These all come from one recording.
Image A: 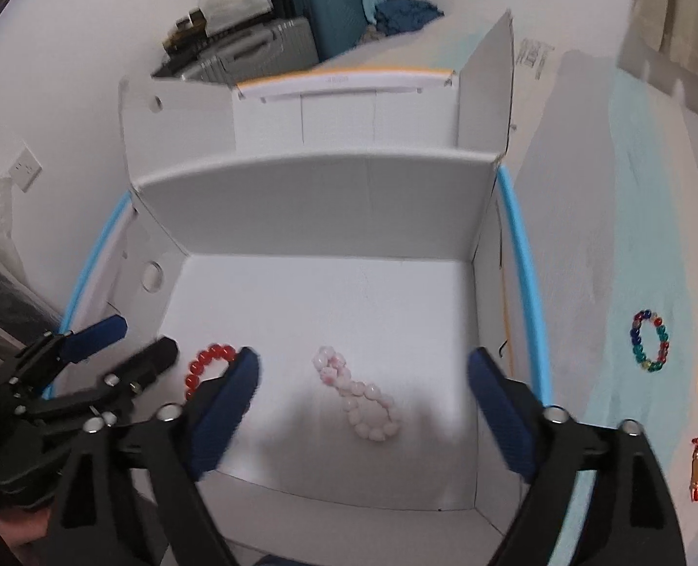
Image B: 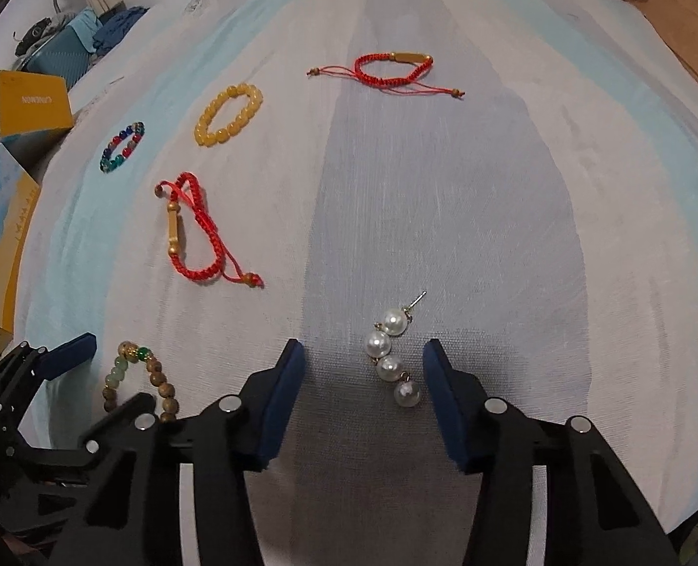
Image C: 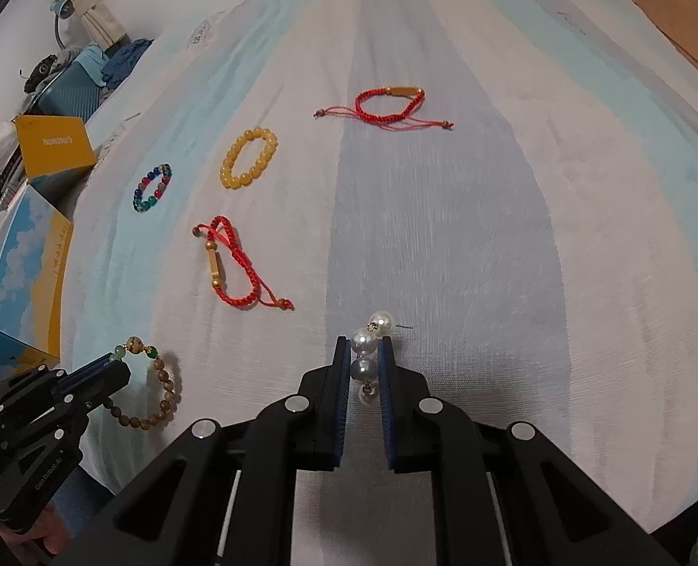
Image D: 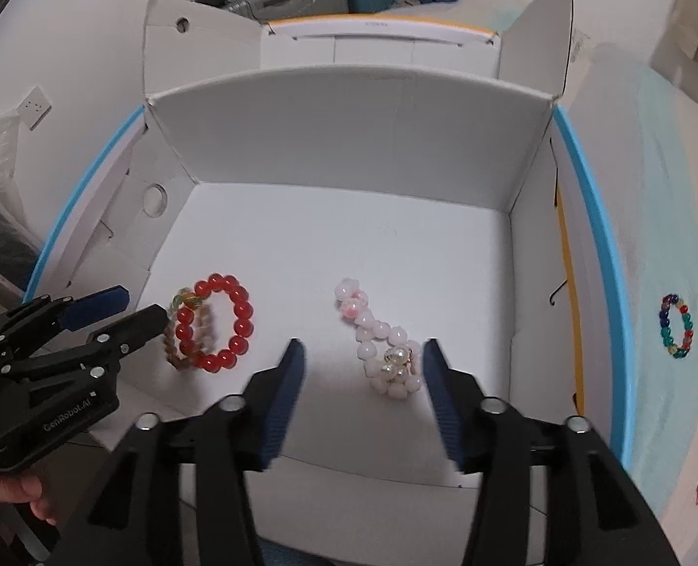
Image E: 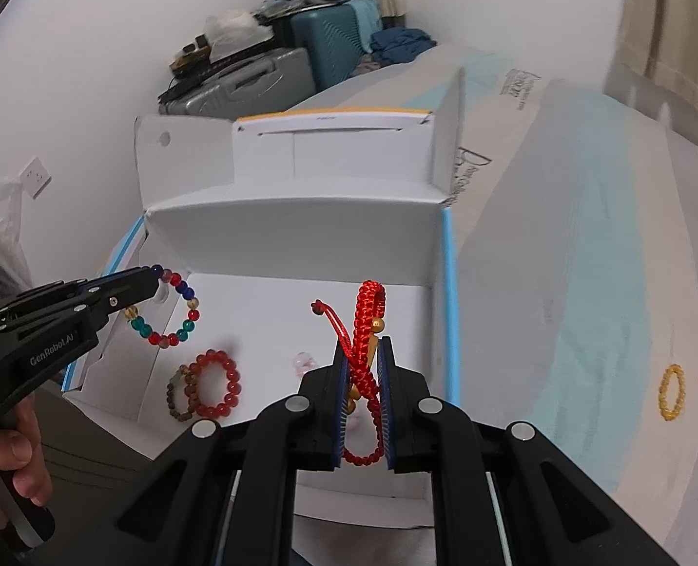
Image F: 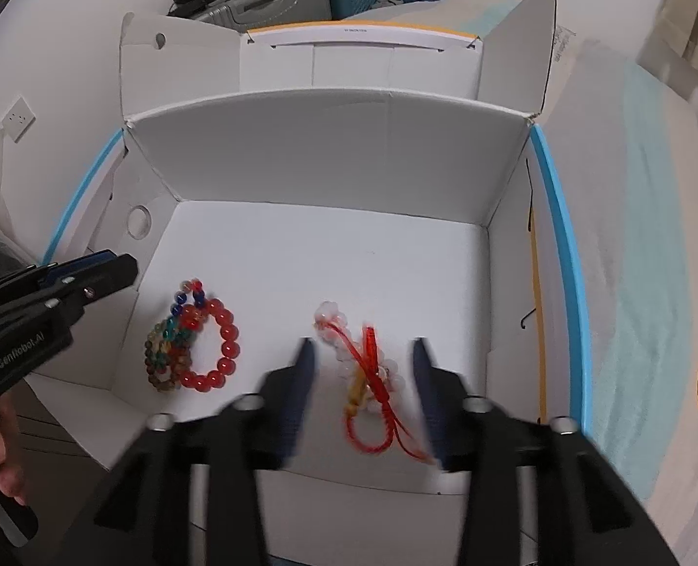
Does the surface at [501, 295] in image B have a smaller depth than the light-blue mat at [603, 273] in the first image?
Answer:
yes
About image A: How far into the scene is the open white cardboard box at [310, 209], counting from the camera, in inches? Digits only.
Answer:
9.6
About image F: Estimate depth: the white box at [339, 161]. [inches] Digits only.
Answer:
8.5
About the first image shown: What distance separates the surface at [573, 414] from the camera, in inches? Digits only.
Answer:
7.1
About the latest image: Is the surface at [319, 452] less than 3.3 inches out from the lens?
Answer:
no
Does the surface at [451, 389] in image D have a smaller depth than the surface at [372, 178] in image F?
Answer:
yes
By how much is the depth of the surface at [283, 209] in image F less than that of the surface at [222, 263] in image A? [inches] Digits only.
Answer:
1.8
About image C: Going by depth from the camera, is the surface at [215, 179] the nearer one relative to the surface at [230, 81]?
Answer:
yes
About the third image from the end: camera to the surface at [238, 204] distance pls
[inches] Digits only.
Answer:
10.7
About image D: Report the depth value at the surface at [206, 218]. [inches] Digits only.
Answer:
10.7
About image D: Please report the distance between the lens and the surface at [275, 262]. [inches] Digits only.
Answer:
9.4
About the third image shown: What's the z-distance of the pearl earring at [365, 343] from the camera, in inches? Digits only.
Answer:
4.8
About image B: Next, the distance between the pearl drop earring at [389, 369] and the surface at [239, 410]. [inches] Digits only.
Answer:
2.6
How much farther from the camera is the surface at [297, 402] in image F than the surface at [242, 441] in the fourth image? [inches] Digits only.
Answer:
1.0
